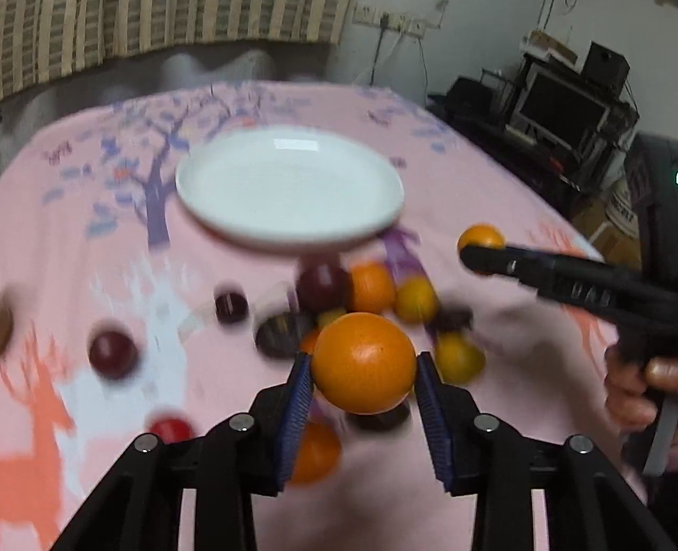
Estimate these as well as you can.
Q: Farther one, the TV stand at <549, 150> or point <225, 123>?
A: the TV stand at <549, 150>
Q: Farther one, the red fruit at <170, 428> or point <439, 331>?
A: point <439, 331>
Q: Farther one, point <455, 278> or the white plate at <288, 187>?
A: the white plate at <288, 187>
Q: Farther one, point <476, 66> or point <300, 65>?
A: point <476, 66>
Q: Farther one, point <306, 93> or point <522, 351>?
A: point <306, 93>
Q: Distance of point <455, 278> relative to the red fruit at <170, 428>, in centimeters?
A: 27.6 cm
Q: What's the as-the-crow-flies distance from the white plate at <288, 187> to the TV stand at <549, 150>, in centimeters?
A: 119.2 cm
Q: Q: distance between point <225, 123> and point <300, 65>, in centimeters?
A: 75.1 cm
